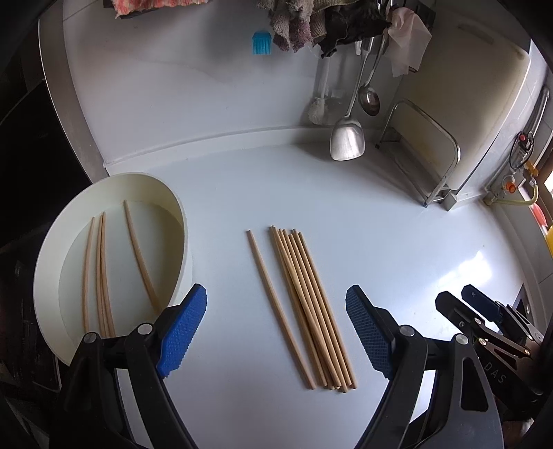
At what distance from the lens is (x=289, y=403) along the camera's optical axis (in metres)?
0.187

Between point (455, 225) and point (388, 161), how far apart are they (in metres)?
0.232

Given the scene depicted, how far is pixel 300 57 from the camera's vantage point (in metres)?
0.294

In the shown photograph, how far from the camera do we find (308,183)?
1.253 ft

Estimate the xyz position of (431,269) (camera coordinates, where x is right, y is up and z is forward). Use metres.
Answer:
(0.277, -0.069, 0.300)

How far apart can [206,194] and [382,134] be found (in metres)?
0.440

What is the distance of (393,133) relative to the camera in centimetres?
46.6

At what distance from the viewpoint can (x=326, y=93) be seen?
368mm

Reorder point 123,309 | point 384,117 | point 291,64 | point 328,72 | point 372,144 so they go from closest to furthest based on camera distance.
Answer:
1. point 123,309
2. point 291,64
3. point 328,72
4. point 384,117
5. point 372,144

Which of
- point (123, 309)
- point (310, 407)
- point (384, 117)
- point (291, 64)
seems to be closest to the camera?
point (310, 407)

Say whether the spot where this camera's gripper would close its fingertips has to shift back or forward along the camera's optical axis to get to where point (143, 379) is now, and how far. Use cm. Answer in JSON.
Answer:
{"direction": "back", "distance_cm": 8.6}

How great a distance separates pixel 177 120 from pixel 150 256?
26.0cm

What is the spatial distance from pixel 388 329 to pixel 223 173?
37.2 cm

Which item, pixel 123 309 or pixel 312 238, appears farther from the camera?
pixel 312 238

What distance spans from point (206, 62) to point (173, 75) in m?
0.061

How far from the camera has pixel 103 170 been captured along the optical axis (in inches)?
12.78

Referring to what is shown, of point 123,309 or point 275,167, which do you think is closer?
point 123,309

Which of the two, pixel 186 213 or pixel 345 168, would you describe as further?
pixel 345 168

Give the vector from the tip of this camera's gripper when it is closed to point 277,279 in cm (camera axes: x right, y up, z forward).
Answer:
(0.1, -3.0, 14.5)

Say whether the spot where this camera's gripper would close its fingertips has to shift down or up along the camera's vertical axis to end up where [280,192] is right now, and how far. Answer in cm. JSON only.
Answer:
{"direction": "up", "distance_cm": 10.2}

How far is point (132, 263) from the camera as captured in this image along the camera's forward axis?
241 mm

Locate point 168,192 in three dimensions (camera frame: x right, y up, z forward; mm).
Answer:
(-144, 50, 253)

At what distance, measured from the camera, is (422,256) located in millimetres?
313

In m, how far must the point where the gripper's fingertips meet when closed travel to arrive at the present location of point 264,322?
0.137

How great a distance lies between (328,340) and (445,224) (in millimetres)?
371

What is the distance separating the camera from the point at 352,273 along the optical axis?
0.288m

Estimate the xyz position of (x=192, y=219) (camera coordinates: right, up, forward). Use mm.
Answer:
(-133, 18, 318)
